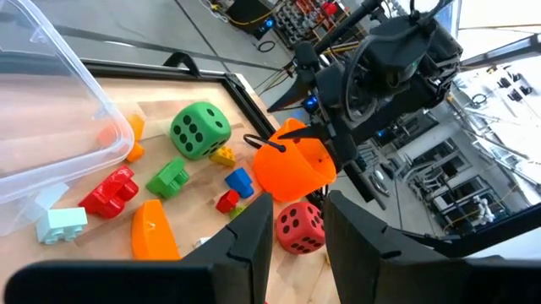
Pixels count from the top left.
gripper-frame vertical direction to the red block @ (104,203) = down
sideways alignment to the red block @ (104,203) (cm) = 20.1 left
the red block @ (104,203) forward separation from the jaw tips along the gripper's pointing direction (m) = 0.173
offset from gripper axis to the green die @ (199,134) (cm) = 13.9 left, then 7.5 down
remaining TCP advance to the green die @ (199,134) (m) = 0.363
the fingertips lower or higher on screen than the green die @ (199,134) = lower
